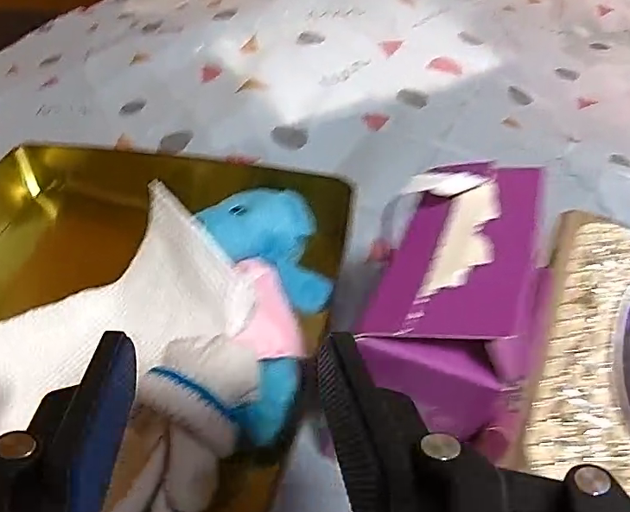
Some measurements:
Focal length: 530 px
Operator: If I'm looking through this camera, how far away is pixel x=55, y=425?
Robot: 81 mm
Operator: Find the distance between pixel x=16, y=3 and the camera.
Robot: 988 mm
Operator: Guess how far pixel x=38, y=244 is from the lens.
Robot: 369 mm
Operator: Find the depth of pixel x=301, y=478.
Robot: 262 mm
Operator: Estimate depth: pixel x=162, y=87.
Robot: 530 mm
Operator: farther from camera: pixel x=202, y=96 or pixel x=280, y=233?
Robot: pixel x=202, y=96
